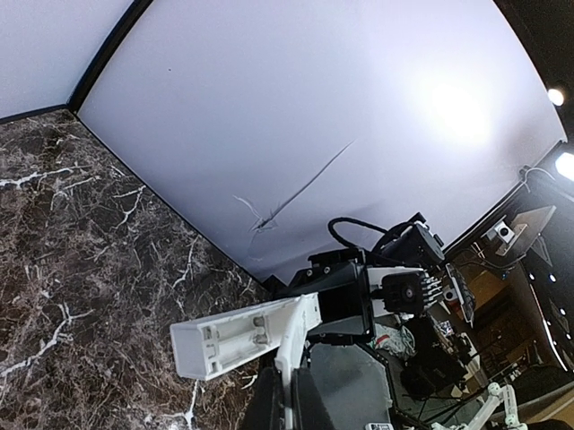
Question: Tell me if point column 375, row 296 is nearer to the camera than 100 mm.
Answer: no

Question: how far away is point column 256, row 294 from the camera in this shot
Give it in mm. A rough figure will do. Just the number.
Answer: 722

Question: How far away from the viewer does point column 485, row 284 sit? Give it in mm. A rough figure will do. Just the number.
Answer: 4084

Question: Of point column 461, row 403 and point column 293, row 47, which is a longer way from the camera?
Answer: point column 461, row 403

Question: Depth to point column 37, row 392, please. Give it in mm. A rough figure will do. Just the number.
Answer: 234

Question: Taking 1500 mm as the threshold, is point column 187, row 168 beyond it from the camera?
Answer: no

